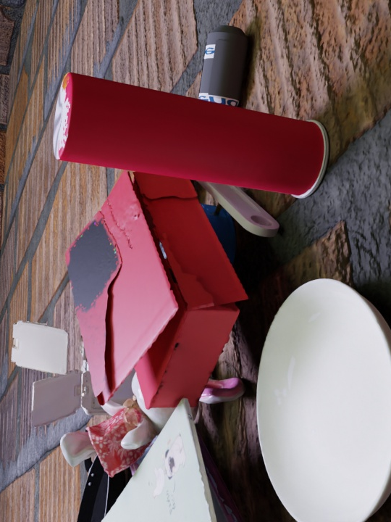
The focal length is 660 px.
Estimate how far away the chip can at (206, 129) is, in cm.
55.1
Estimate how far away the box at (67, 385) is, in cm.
86.8
